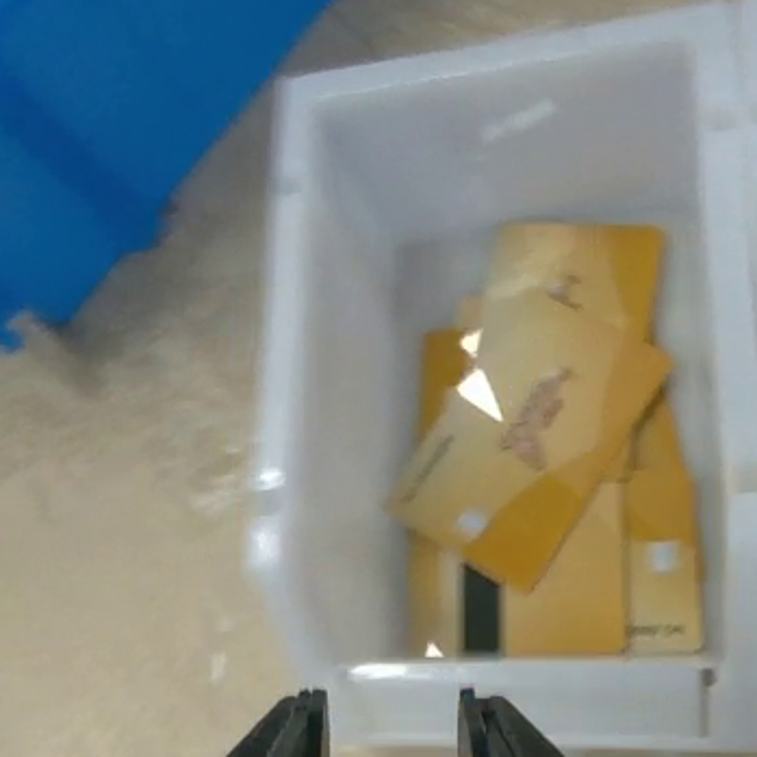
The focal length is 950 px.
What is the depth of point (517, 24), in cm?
34.1
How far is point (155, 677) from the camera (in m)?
0.316
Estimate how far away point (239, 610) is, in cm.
31.4
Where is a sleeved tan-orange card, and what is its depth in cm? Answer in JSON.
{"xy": [528, 437], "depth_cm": 29.1}
